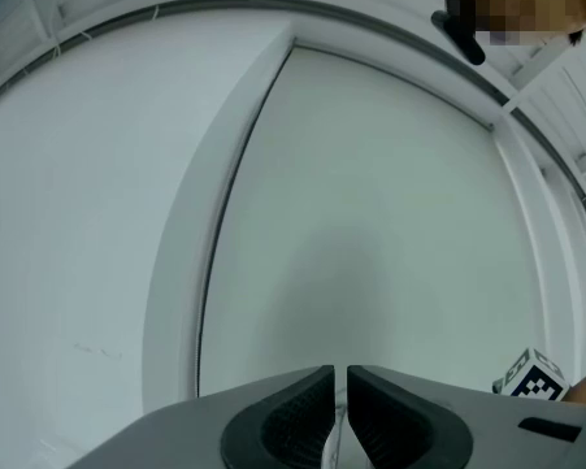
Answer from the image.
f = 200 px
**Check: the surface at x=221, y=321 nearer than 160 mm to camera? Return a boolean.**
False

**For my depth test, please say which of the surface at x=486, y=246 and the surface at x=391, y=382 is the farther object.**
The surface at x=486, y=246.

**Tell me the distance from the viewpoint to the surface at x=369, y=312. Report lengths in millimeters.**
Approx. 419 mm.

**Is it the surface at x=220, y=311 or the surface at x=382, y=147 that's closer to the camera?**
The surface at x=220, y=311.

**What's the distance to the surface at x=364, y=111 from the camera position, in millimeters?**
Approx. 745 mm.

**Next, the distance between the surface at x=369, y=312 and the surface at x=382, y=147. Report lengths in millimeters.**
Approx. 588 mm.

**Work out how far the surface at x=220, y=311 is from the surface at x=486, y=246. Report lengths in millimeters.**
Approx. 946 mm.

